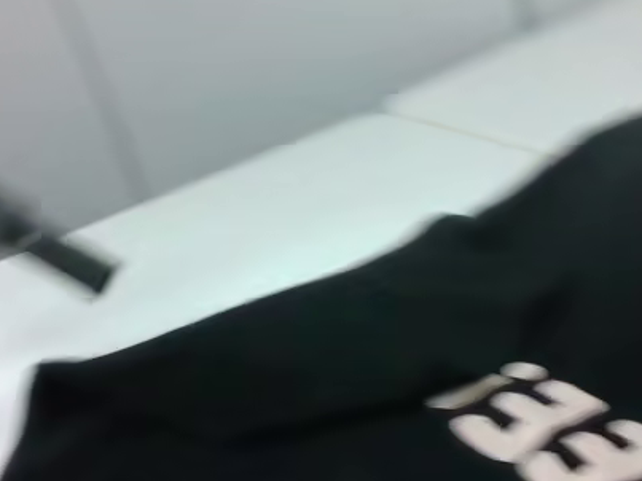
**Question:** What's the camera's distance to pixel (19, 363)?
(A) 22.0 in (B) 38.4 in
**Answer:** (A) 22.0 in

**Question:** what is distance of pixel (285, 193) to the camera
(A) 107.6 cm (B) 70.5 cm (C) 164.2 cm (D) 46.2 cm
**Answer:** (B) 70.5 cm

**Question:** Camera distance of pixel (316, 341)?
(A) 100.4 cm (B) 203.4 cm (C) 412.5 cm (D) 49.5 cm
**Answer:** (D) 49.5 cm

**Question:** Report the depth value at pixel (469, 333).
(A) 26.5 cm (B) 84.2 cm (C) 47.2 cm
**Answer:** (C) 47.2 cm

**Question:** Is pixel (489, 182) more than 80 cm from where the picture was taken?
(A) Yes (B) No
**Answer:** (B) No

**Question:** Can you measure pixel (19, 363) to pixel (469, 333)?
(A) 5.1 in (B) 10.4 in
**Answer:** (B) 10.4 in

